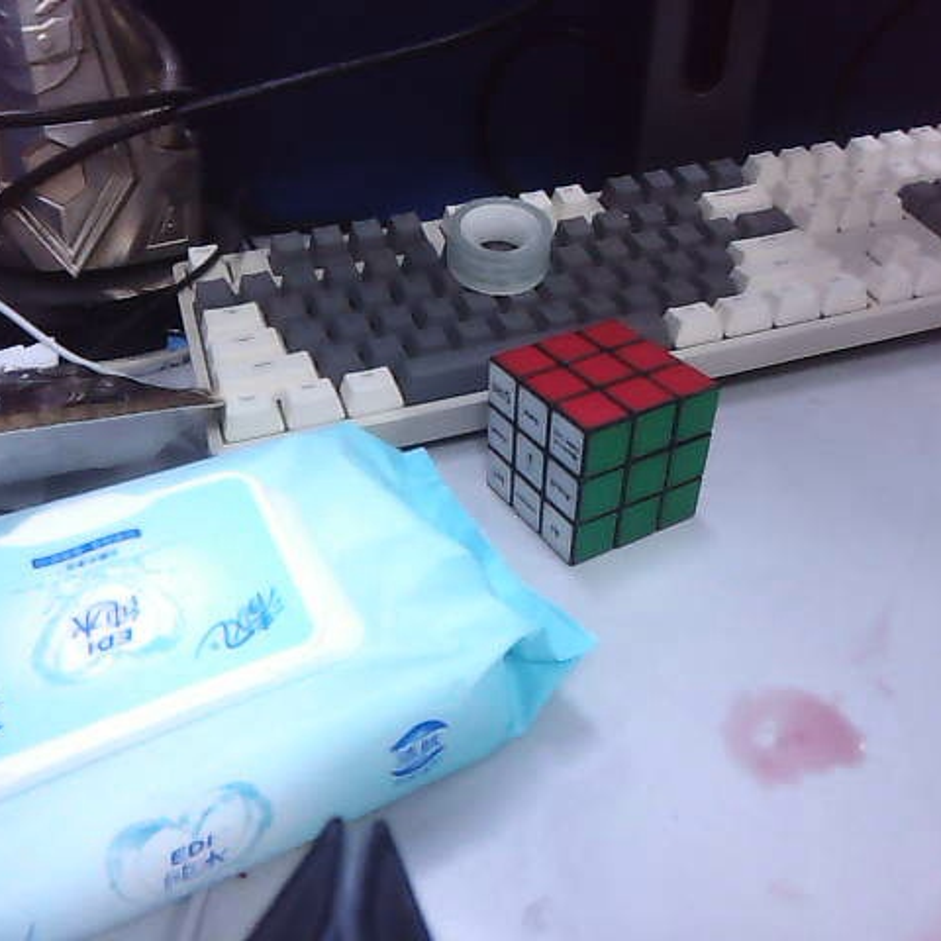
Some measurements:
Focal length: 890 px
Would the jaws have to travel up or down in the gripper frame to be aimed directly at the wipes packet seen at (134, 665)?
down

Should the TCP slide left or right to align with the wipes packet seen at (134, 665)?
left

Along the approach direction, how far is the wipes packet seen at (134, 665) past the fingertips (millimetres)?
94

